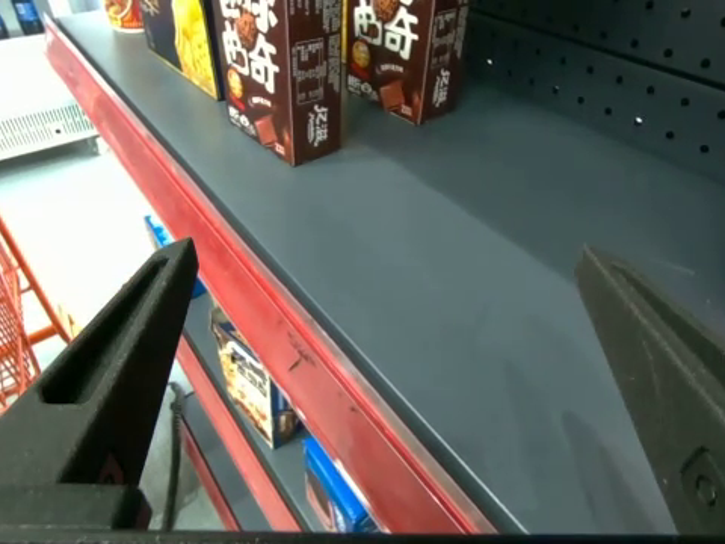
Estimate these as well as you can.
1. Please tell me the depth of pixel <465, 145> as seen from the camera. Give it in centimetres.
~39.7 cm
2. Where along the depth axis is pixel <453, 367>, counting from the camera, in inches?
~9.7 in
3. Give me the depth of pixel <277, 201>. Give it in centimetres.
~34.1 cm
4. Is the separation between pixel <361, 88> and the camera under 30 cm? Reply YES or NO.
NO
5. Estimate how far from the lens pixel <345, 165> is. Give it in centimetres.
~37.4 cm
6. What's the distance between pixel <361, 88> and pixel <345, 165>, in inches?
~4.4 in
